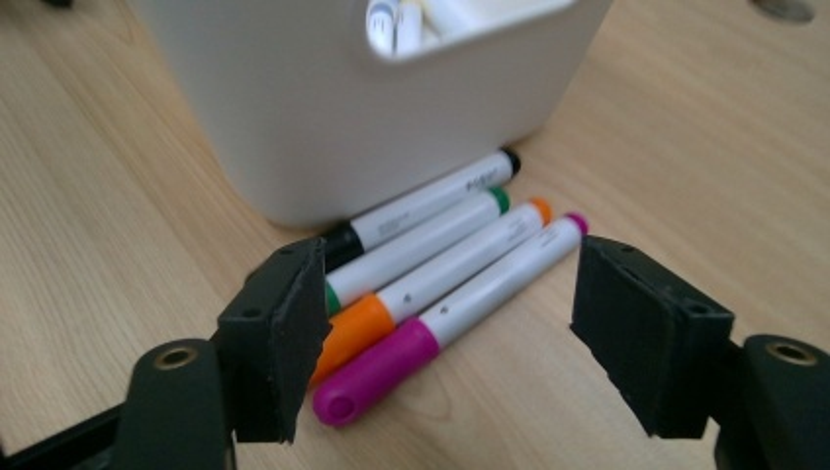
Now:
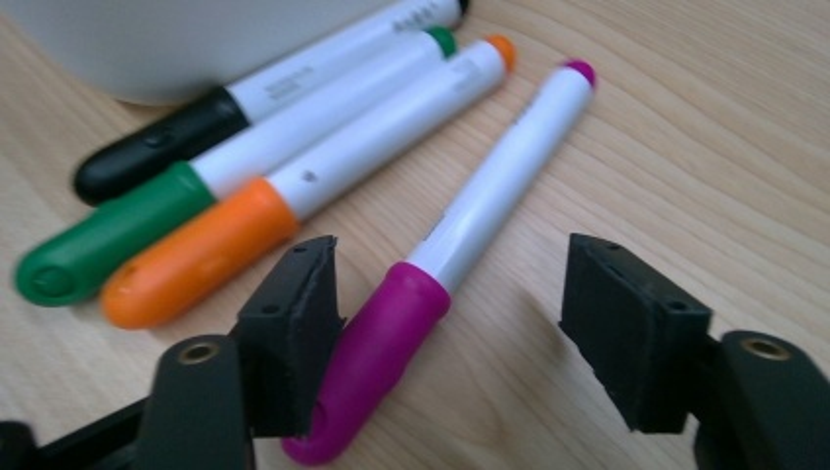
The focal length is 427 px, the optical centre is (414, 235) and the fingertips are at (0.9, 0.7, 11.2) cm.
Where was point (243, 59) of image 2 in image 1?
[363, 200]
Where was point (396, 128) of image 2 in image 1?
[465, 265]
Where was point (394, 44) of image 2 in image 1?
[466, 198]
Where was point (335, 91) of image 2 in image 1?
[425, 232]
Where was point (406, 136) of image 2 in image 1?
[470, 271]
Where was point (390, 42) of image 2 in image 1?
[464, 196]
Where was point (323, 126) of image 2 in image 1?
[416, 258]
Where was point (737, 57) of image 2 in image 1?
[712, 225]
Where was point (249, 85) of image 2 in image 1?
[366, 221]
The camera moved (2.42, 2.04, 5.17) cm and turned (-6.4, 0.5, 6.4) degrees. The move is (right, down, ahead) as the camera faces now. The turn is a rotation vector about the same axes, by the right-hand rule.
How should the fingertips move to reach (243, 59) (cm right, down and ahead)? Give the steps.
In image 1: (363, 200)
Lens distortion: small
Without the rotation = (363, 200) rotated by (6.4, -0.5, -6.4) degrees = (352, 158)
Disparity in x = 352 - 243 = 109 px
Pixels from centre = 352 - 414 = -62 px
Depth = (focal length * move right - pixels from centre * move ahead) / disparity = (427 * 2.42 - (-62) * 5.17) / 109 = (1033.34 - (-320.54)) / 109 = 1353.88 / 109 = 12.4 cm
Right of the camera = (x - centre x) * depth / focal length = (243 - 414) * 12.4 / 427 = -5.0 cm
Down from the camera = (y - centre y) * depth / focal length = (59 - 235) * 12.4 / 427 = -5.1 cm
From the fingertips = (right, down, depth) - fingertips = (-5.0, -5.1, 12.4) - (0.9, 0.7, 11.2) = (-5.9, -5.8, 1.2) cm
Between the fingers? no
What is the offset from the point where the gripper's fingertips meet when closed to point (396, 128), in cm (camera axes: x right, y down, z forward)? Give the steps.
In image 1: (465, 265)
Lens distortion: small
Without the rotation = (465, 265) rotated by (6.4, -0.5, -6.4) degrees = (462, 212)
Disparity in y = 212 - 128 = 84 px
Pixels from centre = 212 - 235 = -23 px
Depth = (focal length * move down - pixels from centre * move ahead) / disparity = (427 * 2.04 - (-23) * 5.17) / 84 = (871.08 - (-118.91)) / 84 = 989.99 / 84 = 11.8 cm
Right of the camera = (x - centre x) * depth / focal length = (396 - 414) * 11.8 / 427 = -0.5 cm
Down from the camera = (y - centre y) * depth / focal length = (128 - 235) * 11.8 / 427 = -3.0 cm
From the fingertips = (right, down, depth) - fingertips = (-0.5, -3.0, 11.8) - (0.9, 0.7, 11.2) = (-1.4, -3.7, 0.6) cm
Between the fingers? no
